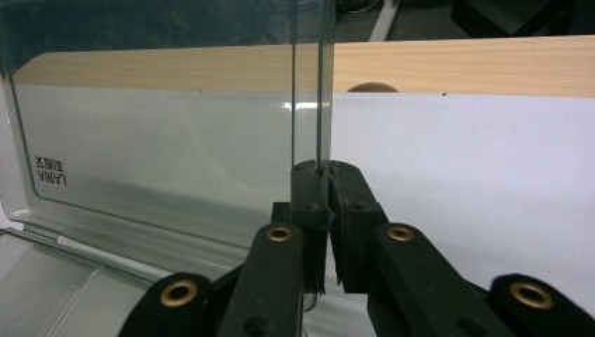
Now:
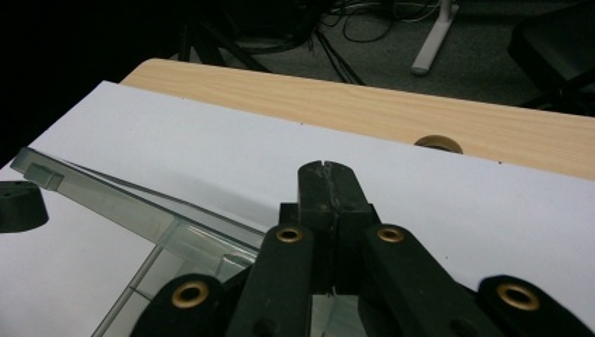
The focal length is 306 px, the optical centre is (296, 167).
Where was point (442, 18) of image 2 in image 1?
[388, 6]
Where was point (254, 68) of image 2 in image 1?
hidden
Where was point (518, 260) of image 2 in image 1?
[483, 214]
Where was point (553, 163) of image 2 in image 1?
[511, 92]
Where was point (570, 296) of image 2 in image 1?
[562, 255]
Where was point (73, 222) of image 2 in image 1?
out of view
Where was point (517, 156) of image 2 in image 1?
[466, 91]
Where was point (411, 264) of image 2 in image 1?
on the gripper
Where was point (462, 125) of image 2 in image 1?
[398, 67]
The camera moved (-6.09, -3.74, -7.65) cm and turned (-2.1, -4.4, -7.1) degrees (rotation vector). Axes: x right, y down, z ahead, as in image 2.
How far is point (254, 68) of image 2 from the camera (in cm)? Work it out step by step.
Same point in image 1: hidden, so can't triangulate
Depth by eye ~ 144.6 cm
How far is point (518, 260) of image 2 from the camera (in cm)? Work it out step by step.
Same point in image 1: (483, 214)
Lens distortion: small
Without the rotation = (483, 214) rotated by (2.1, 4.4, 7.1) degrees = (508, 230)
Shift in y = 230 - 260 = -30 px
Pixels from centre = 230 - 167 = 63 px
Depth = (focal length * move down - pixels from centre * move ahead) / shift = (306 * (-3.74) - 63 * (-7.65)) / (-30) = (-1144.44 - (-481.95)) / (-30) = -662.49 / (-30) = 22.1 cm
